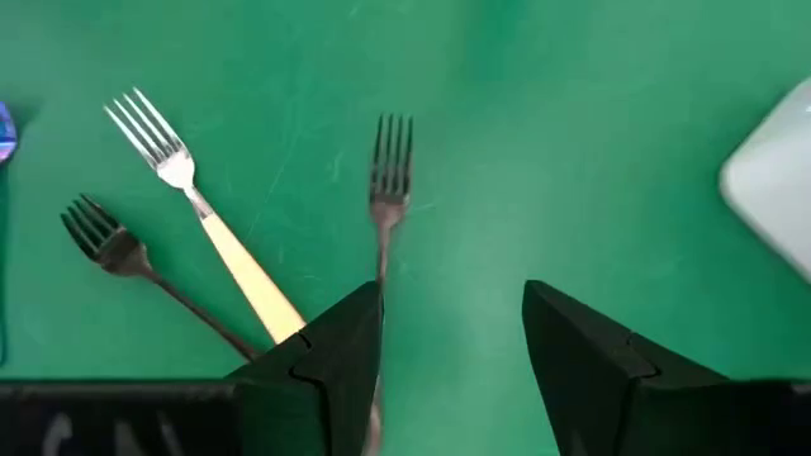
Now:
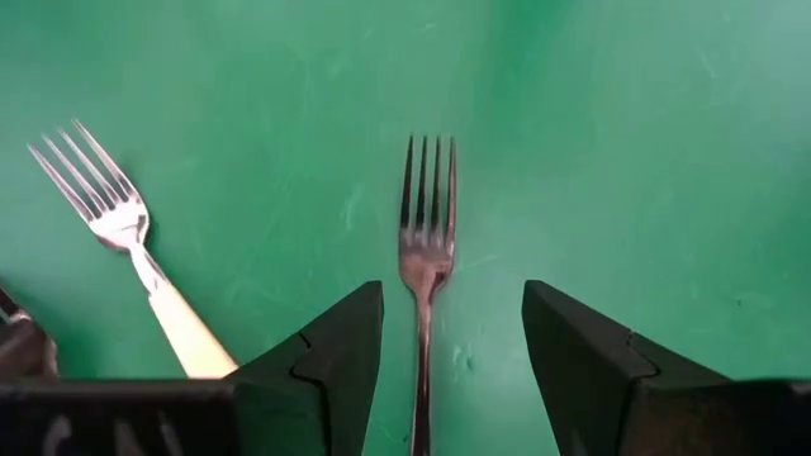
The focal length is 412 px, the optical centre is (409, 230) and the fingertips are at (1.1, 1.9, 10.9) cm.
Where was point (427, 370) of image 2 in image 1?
[382, 279]
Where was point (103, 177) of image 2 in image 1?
[160, 133]
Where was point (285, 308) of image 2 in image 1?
[292, 232]
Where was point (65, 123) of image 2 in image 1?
[127, 90]
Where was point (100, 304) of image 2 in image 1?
[168, 223]
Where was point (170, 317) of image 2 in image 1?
[218, 237]
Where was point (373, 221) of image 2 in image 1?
[353, 172]
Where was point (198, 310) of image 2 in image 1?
[235, 233]
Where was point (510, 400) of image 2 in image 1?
[446, 308]
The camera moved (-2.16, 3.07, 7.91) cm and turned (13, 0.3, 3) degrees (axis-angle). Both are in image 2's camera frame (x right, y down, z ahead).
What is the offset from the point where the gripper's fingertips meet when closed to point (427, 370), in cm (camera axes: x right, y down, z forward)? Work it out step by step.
Match in image 1: (382, 279)
Lens distortion: small
Corrected for the turn = (382, 279) rotated by (-13, -0.3, -3) degrees = (384, 380)
Parallax in x = 384 - 427 = -43 px
Pixels from centre = 384 - 409 = -25 px
Depth = (focal length * move right - pixels from centre * move ahead) / parallax = (412 * (-2.16) - (-25) * 7.91) / (-43) = (-889.92 - (-197.75)) / (-43) = -692.17 / (-43) = 16.1 cm
Right of the camera = (x - centre x) * depth / focal length = (427 - 409) * 16.1 / 412 = 0.7 cm
Down from the camera = (y - centre y) * depth / focal length = (370 - 230) * 16.1 / 412 = 5.5 cm
From the fingertips = (right, down, depth) - fingertips = (0.7, 5.5, 16.1) - (1.1, 1.9, 10.9) = (-0.4, 3.6, 5.2) cm
Between the fingers? no
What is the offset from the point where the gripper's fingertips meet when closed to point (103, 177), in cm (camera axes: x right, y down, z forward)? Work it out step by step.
Match in image 1: (160, 133)
Lens distortion: small
Corrected for the turn = (160, 133) rotated by (-13, -0.3, -3) degrees = (161, 241)
Parallax in y = 241 - 177 = 64 px
Pixels from centre = 241 - 230 = 11 px
Depth = (focal length * move down - pixels from centre * move ahead) / parallax = (412 * 3.07 - 11 * 7.91) / 64 = (1264.84 - 87.01) / 64 = 1177.83 / 64 = 18.4 cm
Right of the camera ≈ -13.9 cm
Down from the camera ≈ -2.4 cm
From the fingertips = (right, down, depth) - fingertips = (-13.9, -2.4, 18.4) - (1.1, 1.9, 10.9) = (-15.0, -4.3, 7.5) cm
Between the fingers? no
